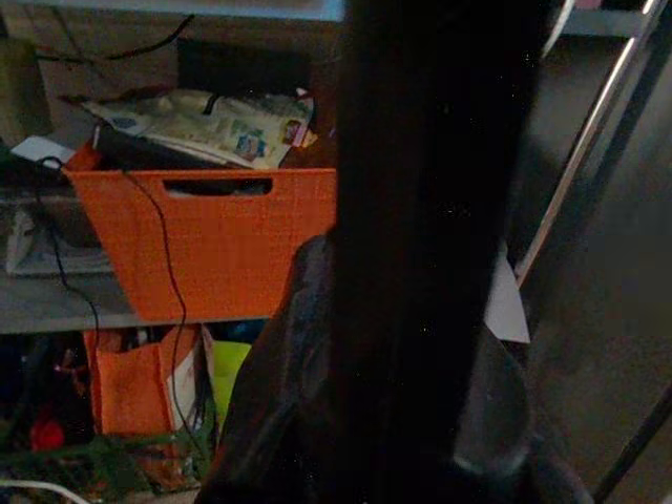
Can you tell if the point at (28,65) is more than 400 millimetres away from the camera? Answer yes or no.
yes
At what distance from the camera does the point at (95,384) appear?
568 millimetres
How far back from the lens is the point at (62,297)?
549 millimetres
